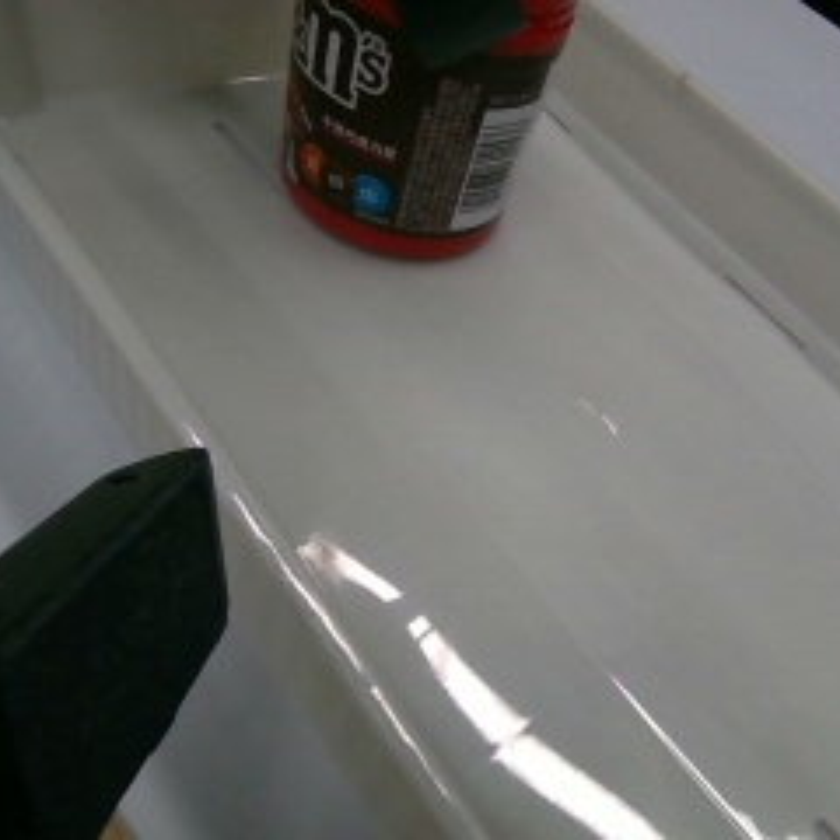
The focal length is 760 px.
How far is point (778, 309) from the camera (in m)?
0.25
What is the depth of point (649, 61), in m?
0.26
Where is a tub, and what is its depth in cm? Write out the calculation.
Pixel: (418, 120)
Opposite edges: (284, 117), (525, 132)
Apparent size = sqrt((525 - 284)^2 + (132 - 117)^2) = 241 px
True size ≈ 6.2 cm
Distance from the camera = focal length * true size / apparent size = 760 * 6.2 / 241 = 19.6 cm
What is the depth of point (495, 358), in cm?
19.9
